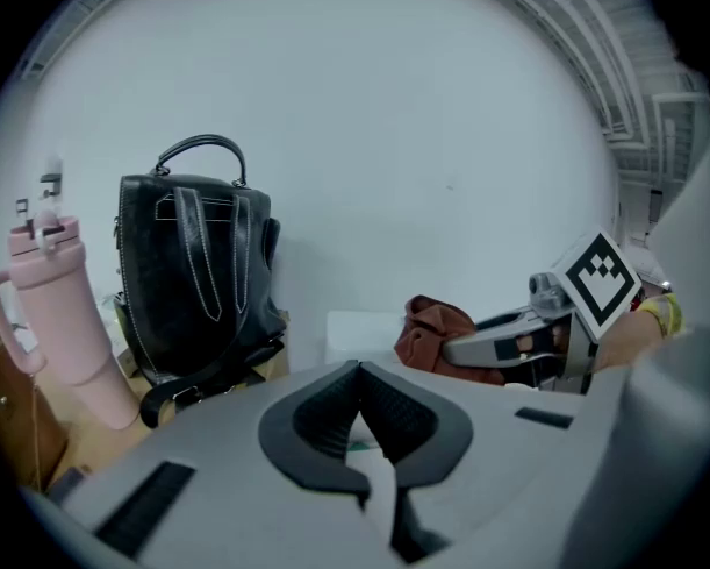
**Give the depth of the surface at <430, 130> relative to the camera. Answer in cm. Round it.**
35 centimetres

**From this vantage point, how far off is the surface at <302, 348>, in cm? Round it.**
49 centimetres

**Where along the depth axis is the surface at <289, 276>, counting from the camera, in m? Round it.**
0.42 metres

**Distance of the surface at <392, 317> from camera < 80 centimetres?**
Yes

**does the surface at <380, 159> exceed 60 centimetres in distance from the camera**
No

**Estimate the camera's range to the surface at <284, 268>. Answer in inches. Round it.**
16 inches

